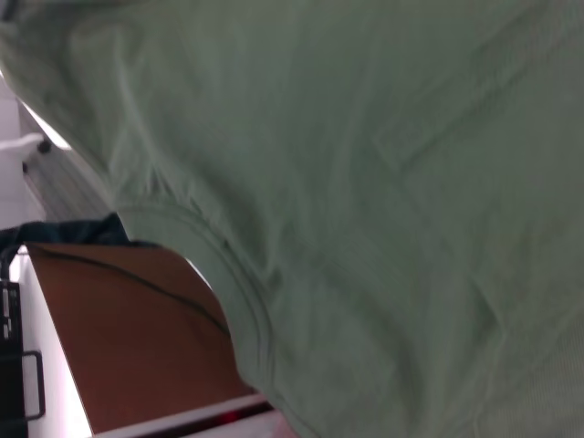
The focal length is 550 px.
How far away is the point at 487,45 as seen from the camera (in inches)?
8.64

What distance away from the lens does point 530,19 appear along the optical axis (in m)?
0.209

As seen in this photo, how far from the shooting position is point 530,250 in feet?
0.676

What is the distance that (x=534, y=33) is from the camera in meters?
0.208

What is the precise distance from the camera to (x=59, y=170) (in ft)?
6.525

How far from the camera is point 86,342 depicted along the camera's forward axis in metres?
0.624

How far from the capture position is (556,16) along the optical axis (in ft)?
0.665

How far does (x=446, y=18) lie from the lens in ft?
0.756

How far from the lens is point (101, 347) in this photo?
2.048ft
